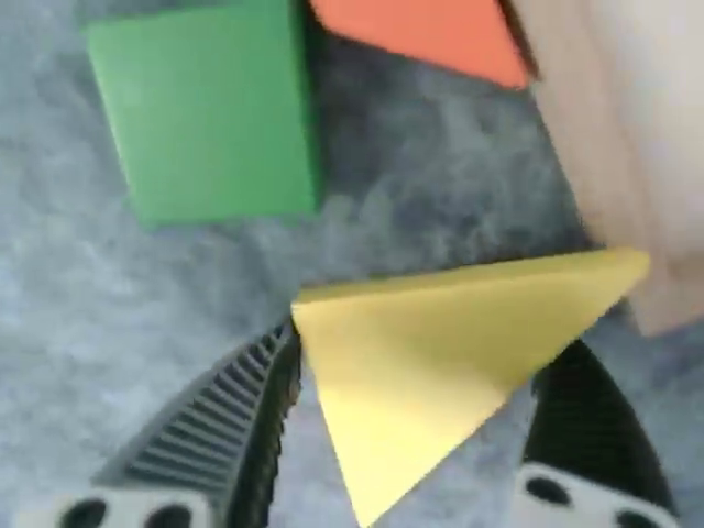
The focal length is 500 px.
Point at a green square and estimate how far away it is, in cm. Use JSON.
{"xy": [204, 87], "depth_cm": 8.2}
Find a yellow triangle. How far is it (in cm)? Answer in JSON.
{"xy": [416, 358], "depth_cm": 10.6}
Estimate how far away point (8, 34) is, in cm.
8.6
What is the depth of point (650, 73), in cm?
9.0
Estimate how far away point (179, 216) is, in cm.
8.9
